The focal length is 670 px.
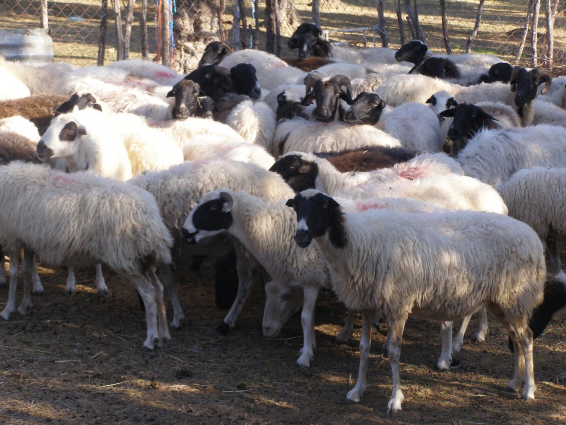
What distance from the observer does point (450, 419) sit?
404cm

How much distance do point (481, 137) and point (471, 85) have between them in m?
3.50

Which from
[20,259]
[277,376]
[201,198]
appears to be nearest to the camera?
[277,376]

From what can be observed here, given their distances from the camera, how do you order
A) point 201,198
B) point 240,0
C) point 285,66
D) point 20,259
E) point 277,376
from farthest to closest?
point 240,0 → point 285,66 → point 20,259 → point 201,198 → point 277,376

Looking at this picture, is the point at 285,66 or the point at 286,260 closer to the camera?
the point at 286,260

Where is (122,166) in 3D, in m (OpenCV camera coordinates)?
(-1.48, -0.43, 6.21)

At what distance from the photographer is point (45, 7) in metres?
14.0

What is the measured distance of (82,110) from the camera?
23.3 feet

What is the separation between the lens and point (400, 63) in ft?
37.8

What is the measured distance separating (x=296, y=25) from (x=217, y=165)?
14.0 meters

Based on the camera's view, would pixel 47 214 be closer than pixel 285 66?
Yes

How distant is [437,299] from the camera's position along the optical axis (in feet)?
13.7

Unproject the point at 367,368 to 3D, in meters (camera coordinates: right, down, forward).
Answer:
(0.59, 1.08, 4.70)

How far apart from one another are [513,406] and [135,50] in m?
13.7

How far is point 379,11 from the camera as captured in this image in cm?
1397

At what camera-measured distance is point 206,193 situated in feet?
17.4

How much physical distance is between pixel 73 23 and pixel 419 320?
646 inches

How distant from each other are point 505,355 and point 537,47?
14.7 meters

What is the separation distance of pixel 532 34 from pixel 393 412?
10.1m

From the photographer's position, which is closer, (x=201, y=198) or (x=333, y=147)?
(x=201, y=198)

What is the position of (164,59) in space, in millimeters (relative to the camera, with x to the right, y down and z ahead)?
(-1899, -2448, 10836)

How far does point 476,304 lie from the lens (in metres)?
4.24

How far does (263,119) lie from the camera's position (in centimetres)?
788
